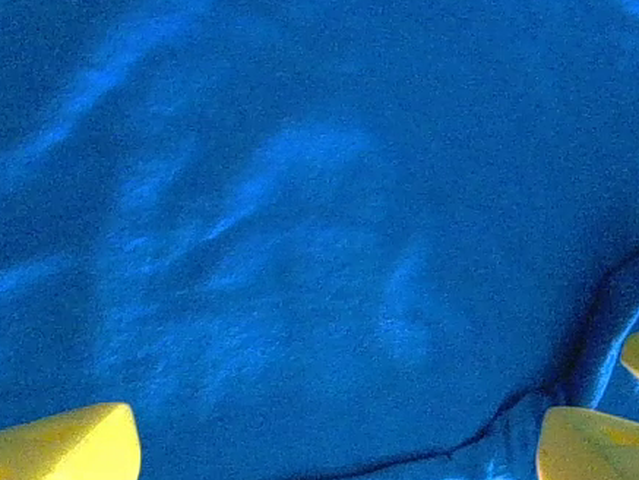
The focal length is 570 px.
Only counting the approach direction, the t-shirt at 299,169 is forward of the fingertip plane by 0.12 metres.
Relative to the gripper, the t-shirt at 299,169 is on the left.
